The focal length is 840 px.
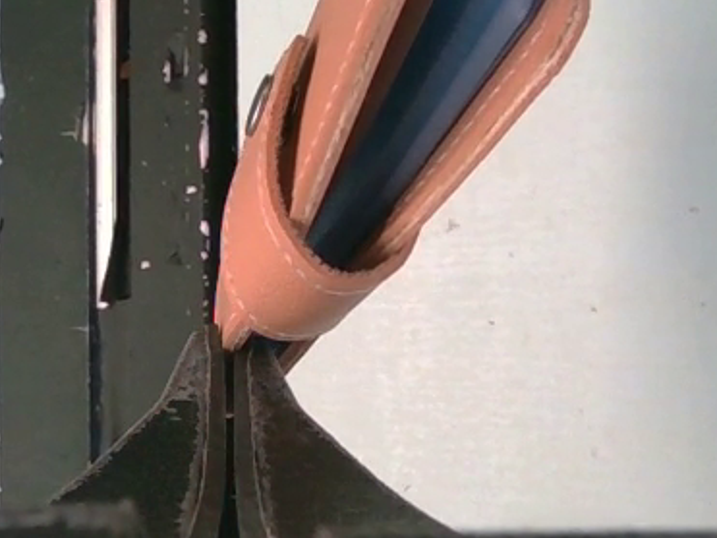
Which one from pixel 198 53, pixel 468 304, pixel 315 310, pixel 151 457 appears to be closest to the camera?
pixel 151 457

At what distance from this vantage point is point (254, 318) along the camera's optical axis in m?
0.12

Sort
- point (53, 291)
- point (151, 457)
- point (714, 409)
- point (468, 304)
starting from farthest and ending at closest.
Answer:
point (53, 291)
point (468, 304)
point (714, 409)
point (151, 457)

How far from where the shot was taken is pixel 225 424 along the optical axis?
0.335ft

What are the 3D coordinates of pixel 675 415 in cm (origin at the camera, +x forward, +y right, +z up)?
(27.2, 9.6, -4.5)

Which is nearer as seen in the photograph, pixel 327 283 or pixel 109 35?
pixel 327 283

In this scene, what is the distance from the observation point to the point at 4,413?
37.5cm

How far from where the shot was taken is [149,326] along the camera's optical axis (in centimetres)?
34.9

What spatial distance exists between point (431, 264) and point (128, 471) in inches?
8.87

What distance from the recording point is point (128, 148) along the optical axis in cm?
36.0

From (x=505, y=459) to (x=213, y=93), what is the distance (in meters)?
0.18

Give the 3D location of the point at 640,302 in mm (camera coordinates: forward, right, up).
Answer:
(277, 87, -11)

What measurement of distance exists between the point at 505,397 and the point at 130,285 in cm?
16.5

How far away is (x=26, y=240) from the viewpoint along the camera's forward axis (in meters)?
0.37

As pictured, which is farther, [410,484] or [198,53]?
[198,53]

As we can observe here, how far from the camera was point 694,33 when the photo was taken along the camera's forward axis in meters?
0.27

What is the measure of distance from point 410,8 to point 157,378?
282 mm

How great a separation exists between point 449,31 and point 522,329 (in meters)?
0.21

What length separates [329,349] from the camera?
12.53 inches

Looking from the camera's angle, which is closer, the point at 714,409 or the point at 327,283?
the point at 327,283

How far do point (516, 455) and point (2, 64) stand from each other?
0.958 ft

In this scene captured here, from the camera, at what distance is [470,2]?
0.288ft

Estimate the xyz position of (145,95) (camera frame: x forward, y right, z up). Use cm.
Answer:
(35.4, -9.3, 7.6)
